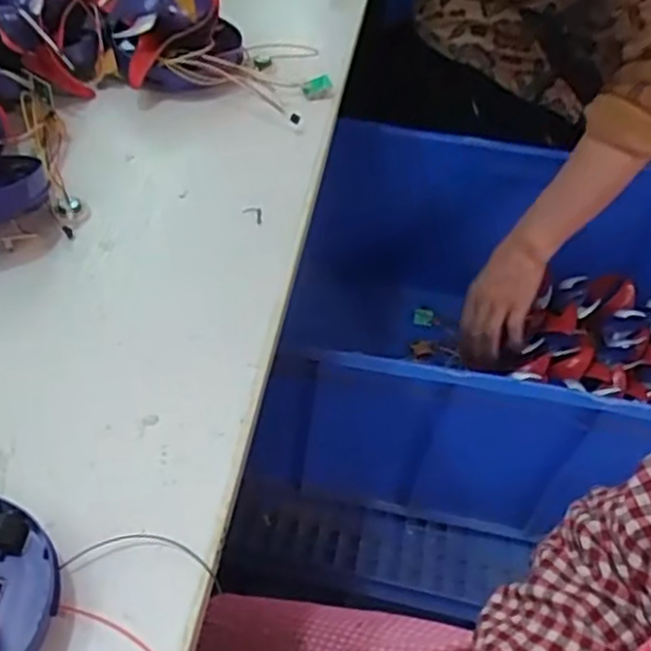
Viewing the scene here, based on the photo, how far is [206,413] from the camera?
0.394 metres

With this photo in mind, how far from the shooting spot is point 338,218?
3.084ft

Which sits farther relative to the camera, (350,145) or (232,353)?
(350,145)

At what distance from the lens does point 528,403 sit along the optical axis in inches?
25.73

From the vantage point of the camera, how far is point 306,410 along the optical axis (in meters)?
0.686

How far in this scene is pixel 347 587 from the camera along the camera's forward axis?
0.724 m

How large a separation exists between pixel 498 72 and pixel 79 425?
73.9cm

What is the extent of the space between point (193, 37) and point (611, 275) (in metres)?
0.601

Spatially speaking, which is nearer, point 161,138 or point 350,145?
point 161,138

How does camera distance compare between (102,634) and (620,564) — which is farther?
(620,564)

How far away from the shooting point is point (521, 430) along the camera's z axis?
26.70 inches

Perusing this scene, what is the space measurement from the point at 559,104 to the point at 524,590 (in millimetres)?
705

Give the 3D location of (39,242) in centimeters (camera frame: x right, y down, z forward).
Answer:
(-18.9, -5.3, 47.1)

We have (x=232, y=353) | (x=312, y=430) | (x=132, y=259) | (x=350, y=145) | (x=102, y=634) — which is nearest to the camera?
(x=102, y=634)

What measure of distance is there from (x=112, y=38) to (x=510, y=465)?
20.72 inches

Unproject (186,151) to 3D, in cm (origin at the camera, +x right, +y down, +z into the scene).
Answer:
(-11.0, -13.2, 57.3)

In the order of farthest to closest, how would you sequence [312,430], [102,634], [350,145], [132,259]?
[350,145] > [312,430] > [132,259] > [102,634]

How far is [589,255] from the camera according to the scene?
957 millimetres

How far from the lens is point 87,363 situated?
41.1 cm

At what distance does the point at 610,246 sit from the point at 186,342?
0.683 meters

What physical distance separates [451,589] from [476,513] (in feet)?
0.286

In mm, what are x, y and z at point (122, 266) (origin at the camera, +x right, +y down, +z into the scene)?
(-135, -37, 473)

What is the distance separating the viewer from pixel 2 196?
1.449 feet
